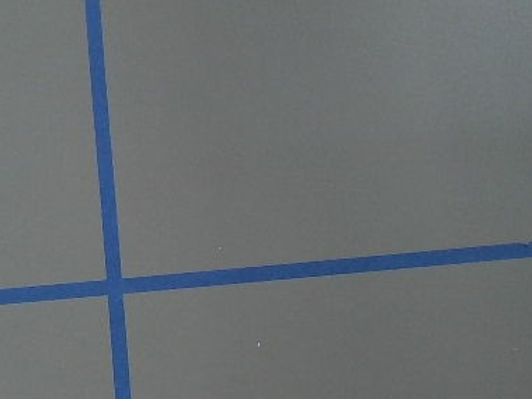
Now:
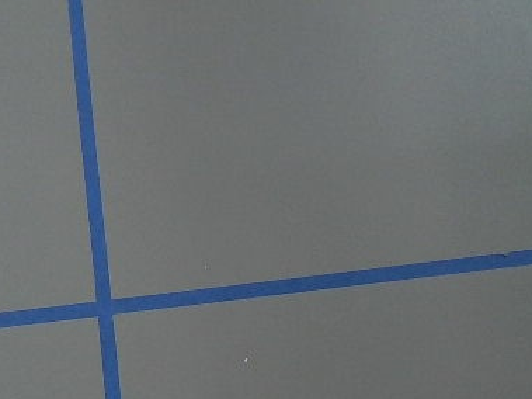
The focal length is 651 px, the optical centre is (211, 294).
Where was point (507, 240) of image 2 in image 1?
[529, 230]
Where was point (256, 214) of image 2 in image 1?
[273, 195]
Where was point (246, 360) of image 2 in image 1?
[259, 345]
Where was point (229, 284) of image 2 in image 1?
[244, 266]
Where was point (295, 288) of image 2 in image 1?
[311, 272]
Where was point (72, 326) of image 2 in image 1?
[80, 305]
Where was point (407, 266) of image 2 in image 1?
[427, 253]
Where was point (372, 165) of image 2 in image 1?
[394, 147]
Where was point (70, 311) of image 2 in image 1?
[79, 289]
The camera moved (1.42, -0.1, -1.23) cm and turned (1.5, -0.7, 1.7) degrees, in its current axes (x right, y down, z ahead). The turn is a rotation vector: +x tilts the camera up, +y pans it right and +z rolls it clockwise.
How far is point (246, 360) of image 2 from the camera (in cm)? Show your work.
Match in image 1: (259, 345)
Lens distortion: small
Without the rotation = (259, 345) rotated by (-1.5, 0.7, -1.7) degrees = (269, 361)
Parallax in x = 269 − 246 = 23 px
Pixels from centre = 269 − 211 = 58 px
Depth = (focal length × move right − pixels from centre × move ahead) ÷ parallax = (651 × 1.42 − 58 × (-1.23)) ÷ 23 = (924.42 − (-71.34)) ÷ 23 = 995.76 ÷ 23 = 43.3 cm
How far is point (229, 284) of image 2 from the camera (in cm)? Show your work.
Match in image 1: (244, 266)
Lens distortion: small
Without the rotation = (244, 266) rotated by (-1.5, 0.7, -1.7) degrees = (251, 282)
Parallax in x = 251 − 229 = 22 px
Pixels from centre = 251 − 211 = 40 px
Depth = (focal length × move right − pixels from centre × move ahead) ÷ parallax = (651 × 1.42 − 40 × (-1.23)) ÷ 22 = (924.42 − (-49.2)) ÷ 22 = 973.62 ÷ 22 = 44.3 cm
